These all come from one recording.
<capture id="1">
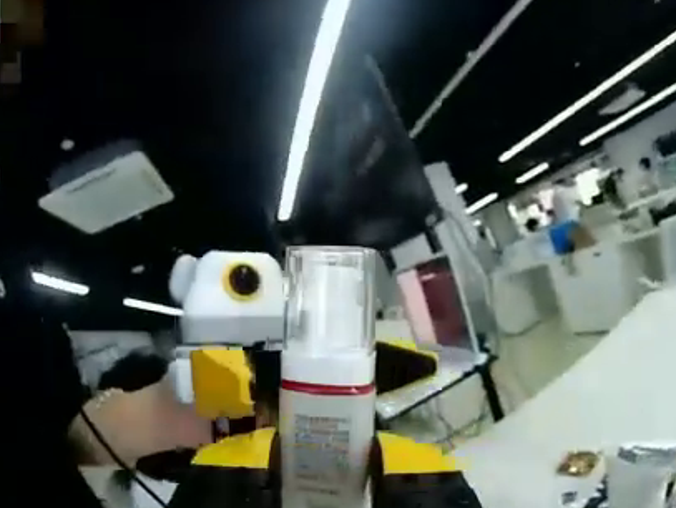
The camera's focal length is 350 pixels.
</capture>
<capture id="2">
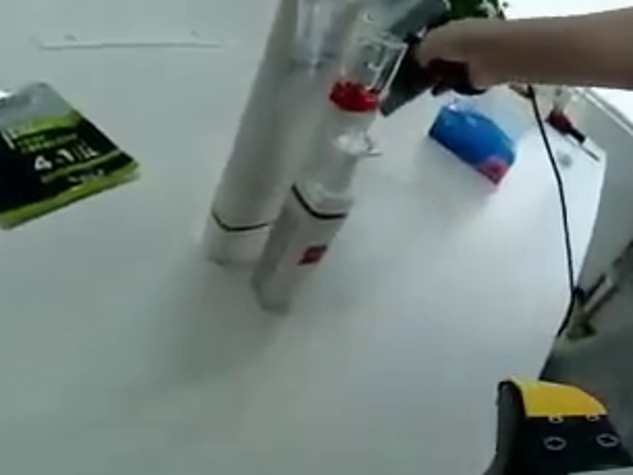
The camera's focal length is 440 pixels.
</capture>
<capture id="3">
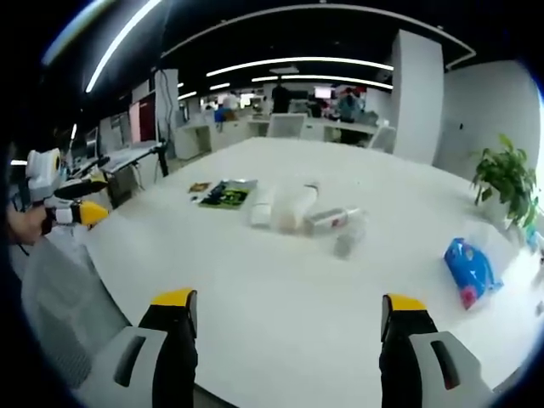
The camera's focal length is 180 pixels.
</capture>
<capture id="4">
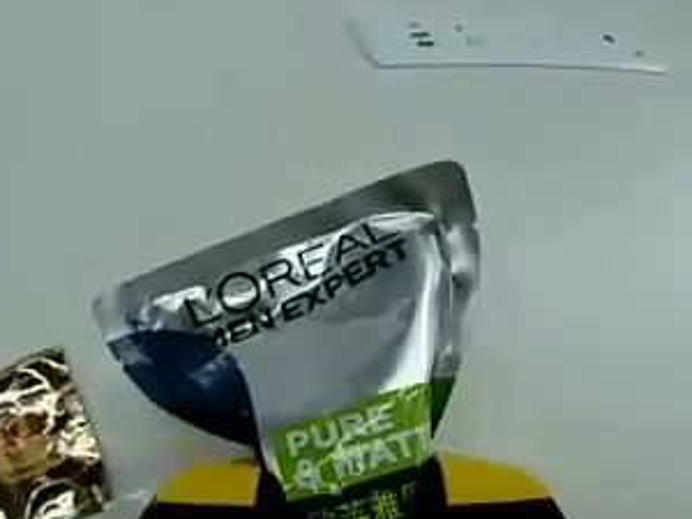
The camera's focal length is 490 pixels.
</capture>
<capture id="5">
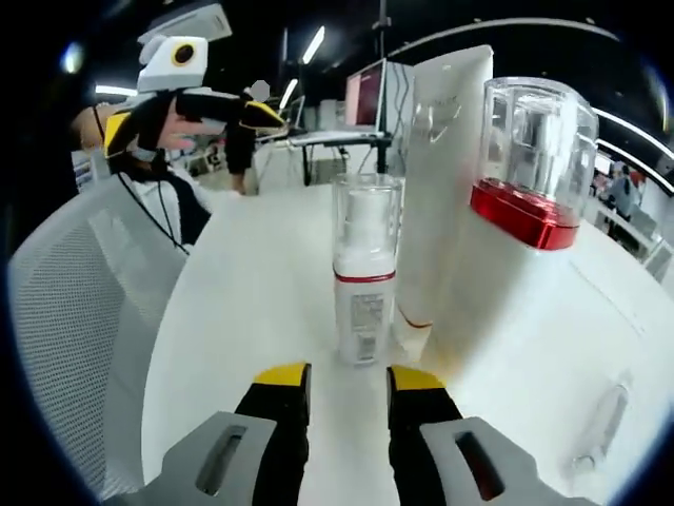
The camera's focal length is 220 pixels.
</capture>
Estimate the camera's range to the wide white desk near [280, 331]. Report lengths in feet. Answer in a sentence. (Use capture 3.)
The wide white desk near [280, 331] sits about 0.6 ft away.
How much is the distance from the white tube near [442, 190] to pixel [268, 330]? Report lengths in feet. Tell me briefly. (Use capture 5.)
About 0.5 ft apart.
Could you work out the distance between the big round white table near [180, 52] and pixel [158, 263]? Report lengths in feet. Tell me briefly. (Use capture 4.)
Roughly 0.5 ft.
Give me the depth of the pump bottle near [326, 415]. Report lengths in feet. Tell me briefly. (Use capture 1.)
About 0.3 ft.
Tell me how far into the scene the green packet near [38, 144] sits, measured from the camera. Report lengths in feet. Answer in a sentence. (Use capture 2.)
The green packet near [38, 144] sits about 0.9 ft away.
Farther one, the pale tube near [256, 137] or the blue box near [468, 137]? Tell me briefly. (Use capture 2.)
The blue box, by depth.
